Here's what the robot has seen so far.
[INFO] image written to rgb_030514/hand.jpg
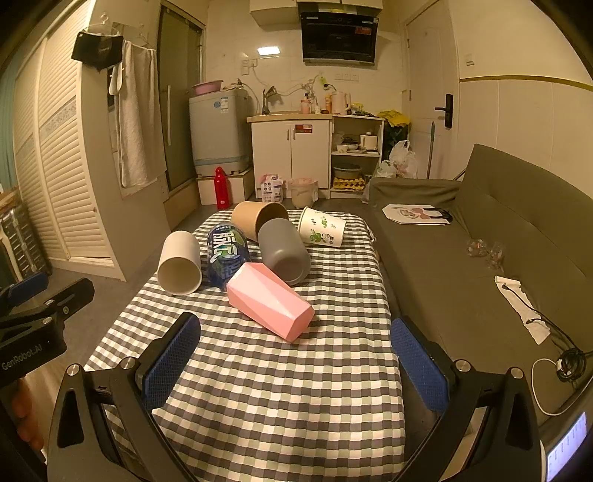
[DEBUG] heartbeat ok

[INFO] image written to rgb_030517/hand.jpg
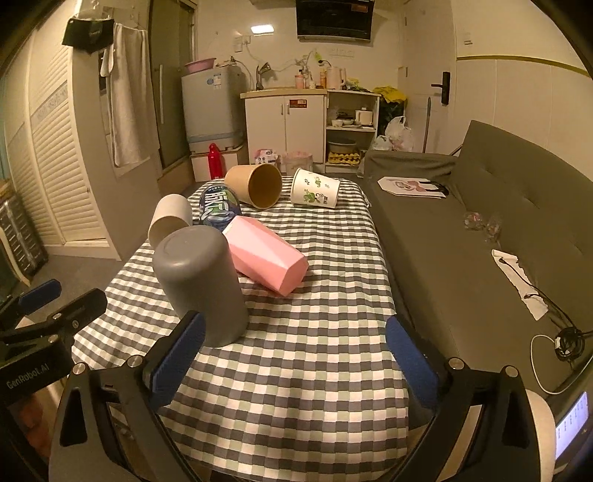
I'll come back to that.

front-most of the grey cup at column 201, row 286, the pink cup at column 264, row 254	grey cup
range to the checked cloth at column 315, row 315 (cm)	23
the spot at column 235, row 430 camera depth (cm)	13
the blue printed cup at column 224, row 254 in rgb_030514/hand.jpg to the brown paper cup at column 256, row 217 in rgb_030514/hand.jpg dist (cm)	11
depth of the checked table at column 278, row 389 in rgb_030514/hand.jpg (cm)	20
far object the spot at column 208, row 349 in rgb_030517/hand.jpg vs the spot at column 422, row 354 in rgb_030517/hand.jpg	spot at column 208, row 349 in rgb_030517/hand.jpg
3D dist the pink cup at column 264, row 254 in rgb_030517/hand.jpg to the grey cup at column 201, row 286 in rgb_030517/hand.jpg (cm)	9
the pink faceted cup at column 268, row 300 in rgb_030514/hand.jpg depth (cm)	25
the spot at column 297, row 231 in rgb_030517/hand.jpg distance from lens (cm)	36
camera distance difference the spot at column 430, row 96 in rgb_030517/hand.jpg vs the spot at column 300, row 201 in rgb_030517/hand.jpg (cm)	83
